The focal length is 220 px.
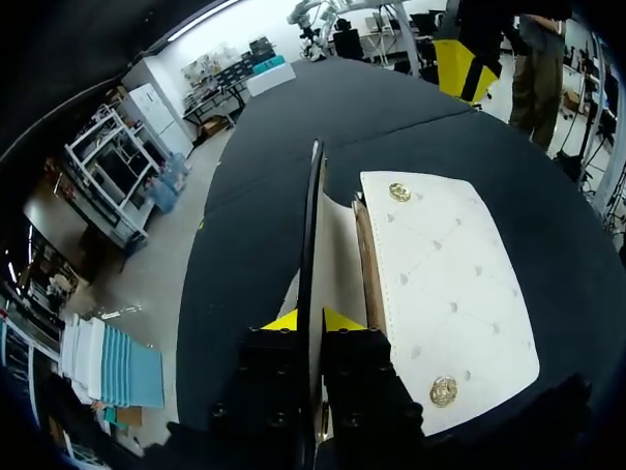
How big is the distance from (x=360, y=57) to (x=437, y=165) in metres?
4.619

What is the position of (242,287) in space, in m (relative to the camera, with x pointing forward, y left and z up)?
(0.294, 0.100, -0.074)

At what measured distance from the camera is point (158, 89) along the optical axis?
3.307 meters

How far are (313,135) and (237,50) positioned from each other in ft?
17.856

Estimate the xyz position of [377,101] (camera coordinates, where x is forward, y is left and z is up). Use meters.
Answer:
(0.494, -0.173, 0.358)

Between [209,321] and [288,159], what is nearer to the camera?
[209,321]

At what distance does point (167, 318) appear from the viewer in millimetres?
1490

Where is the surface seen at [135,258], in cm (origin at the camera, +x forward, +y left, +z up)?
(244.9, 264.0, -35.6)

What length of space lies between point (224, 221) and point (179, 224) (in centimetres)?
242.8

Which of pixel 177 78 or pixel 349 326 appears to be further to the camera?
pixel 177 78

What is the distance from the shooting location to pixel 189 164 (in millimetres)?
3693

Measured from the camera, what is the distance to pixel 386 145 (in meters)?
0.363

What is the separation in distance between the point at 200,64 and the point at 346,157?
5.796m

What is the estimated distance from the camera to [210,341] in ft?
0.846

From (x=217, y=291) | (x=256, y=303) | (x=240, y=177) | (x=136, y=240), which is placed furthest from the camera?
(x=136, y=240)

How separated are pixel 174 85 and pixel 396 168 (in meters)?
6.135

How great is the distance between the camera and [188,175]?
3.305m

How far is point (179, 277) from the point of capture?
1735mm

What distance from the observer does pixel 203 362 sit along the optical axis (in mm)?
240

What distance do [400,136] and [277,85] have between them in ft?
3.876

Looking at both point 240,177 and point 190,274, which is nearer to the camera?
point 190,274

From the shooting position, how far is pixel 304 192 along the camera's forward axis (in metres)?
0.365

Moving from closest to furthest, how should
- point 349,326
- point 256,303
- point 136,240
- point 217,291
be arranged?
point 349,326, point 256,303, point 217,291, point 136,240
